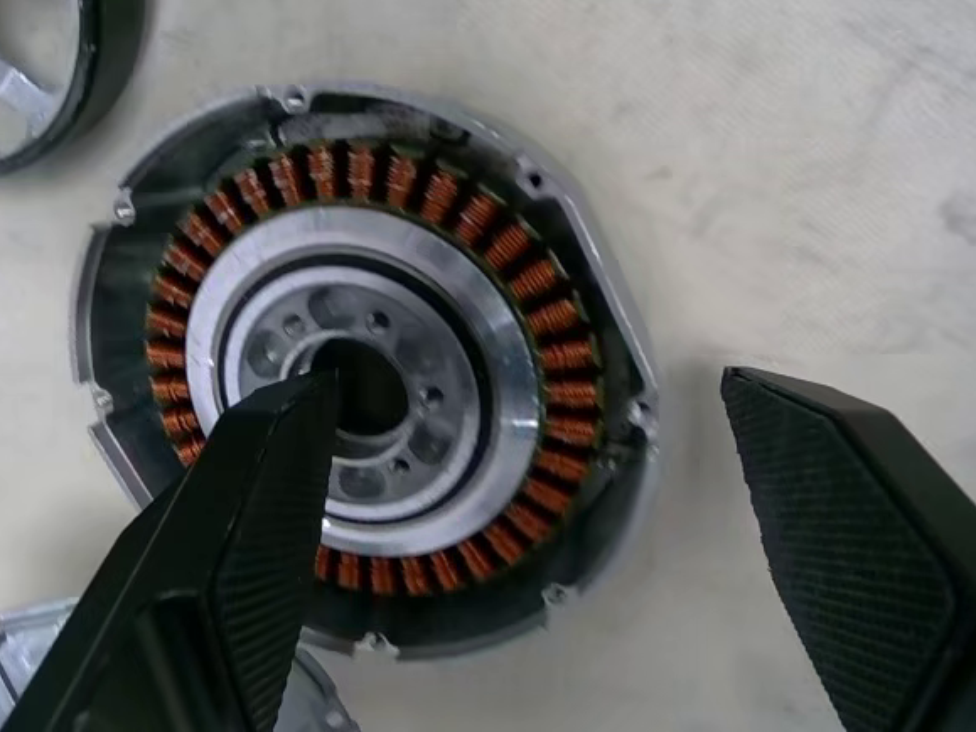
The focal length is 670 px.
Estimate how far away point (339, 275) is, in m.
0.102
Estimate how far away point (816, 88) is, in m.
0.098
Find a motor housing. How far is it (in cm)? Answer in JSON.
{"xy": [364, 370], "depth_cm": 10.8}
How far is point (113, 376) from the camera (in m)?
0.117
